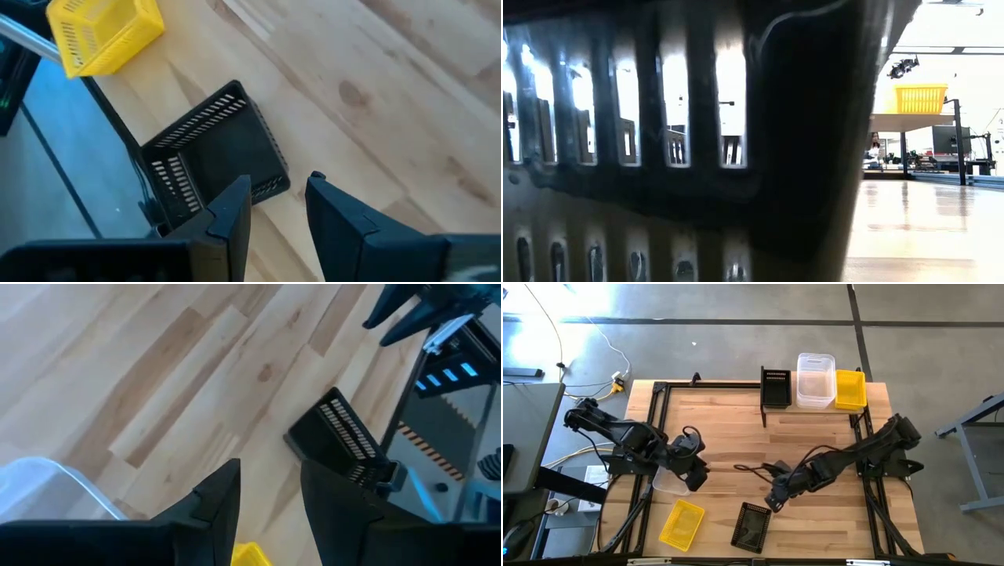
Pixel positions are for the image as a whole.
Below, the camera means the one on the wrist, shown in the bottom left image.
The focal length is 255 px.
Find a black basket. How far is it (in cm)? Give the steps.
Position in the image: (344, 437)
Edge pixels: (307, 410), (375, 489)
Span in pixels = √((375 - 307)² + (489 - 410)²) = 104 px
Physical span ≈ 16.4 cm
Distance = focal length × physical span / span in pixels = 255 × 16.4 / 104 = 40.2 cm
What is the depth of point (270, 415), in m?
0.400
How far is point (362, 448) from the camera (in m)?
0.415
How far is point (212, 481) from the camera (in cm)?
8.1
